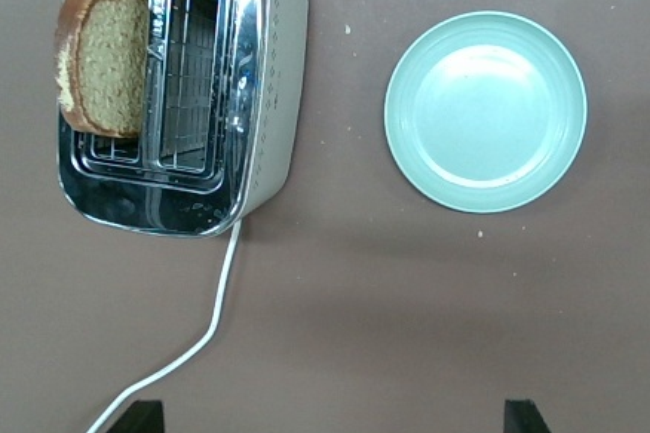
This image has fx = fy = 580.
Query: Which is smaller in the real world: the mint-green plate at (484, 103) or the bread slice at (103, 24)?
Result: the bread slice
Query: Relative to the photo, should the bread slice be pushed down or up so it arrives at the mint-green plate at (484, 103)?
Result: down
Query: is the mint-green plate at (484, 103) farther from the camera than the bread slice or closer? one word please
Result: farther
Query: in the frame, does the bread slice sit left or right of the mint-green plate at (484, 103)?
Result: left
